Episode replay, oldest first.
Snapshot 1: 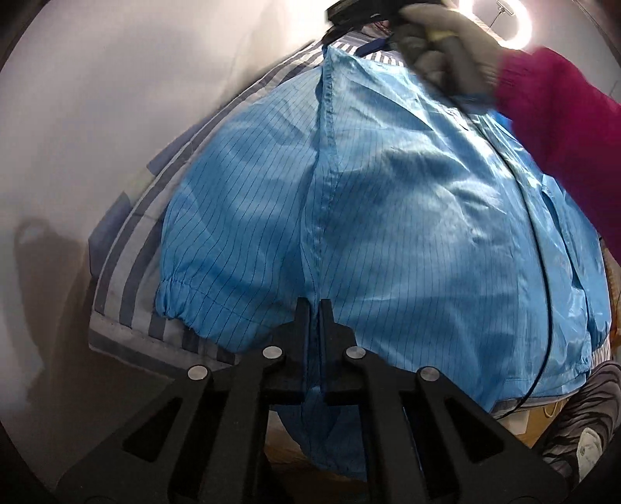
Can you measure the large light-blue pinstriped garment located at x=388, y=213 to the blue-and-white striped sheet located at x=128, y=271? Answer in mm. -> about 172 millimeters
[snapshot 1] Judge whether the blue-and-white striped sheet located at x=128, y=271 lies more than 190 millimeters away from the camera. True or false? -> false
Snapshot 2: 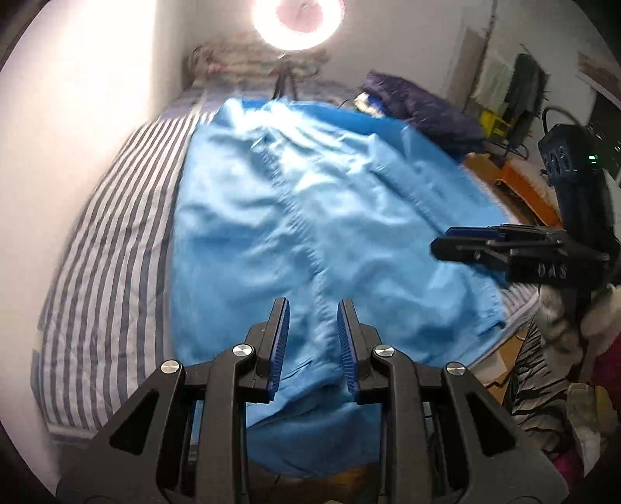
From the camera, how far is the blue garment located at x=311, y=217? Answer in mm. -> about 309 millimeters
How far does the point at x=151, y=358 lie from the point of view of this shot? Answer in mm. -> about 169 millimeters
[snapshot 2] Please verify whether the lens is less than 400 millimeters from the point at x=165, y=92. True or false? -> false
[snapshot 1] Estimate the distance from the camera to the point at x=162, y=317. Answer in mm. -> about 113 millimeters
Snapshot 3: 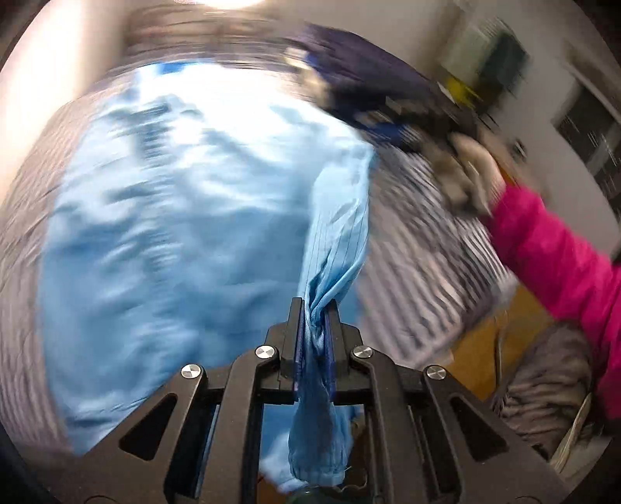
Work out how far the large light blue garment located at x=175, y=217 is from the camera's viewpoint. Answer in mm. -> about 213 millimeters
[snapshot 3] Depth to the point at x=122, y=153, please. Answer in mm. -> about 230 millimeters
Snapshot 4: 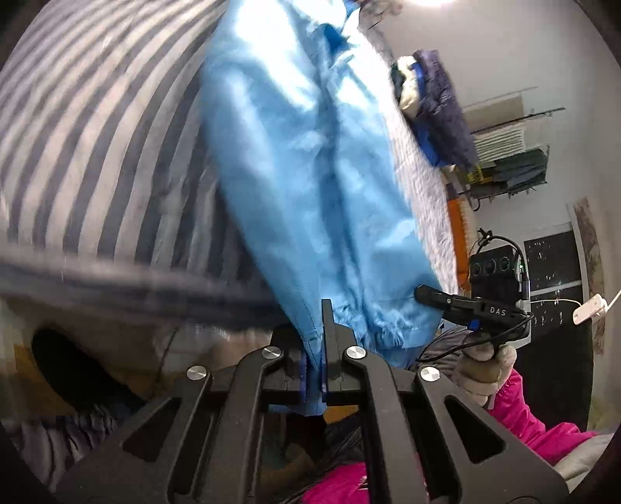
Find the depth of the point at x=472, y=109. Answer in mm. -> about 1736 millimeters
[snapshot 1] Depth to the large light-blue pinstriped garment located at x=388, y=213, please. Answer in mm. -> about 155 millimeters
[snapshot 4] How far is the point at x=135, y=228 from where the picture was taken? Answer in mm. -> about 122 millimeters
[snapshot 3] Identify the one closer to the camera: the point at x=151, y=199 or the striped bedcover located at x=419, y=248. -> the point at x=151, y=199
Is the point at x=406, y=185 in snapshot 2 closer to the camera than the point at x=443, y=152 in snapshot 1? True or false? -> false
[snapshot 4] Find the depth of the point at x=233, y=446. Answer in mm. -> about 40 millimeters
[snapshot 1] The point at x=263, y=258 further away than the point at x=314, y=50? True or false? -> false
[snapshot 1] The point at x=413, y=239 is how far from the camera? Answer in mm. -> about 148 millimeters
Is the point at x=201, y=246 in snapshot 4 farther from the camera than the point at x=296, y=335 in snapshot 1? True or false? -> true
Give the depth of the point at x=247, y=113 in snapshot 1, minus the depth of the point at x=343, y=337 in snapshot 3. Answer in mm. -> 82 millimeters
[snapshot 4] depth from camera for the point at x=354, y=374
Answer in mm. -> about 73 millimeters
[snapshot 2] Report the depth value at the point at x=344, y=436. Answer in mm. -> about 145 millimeters
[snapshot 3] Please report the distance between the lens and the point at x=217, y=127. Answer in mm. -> about 301 millimeters
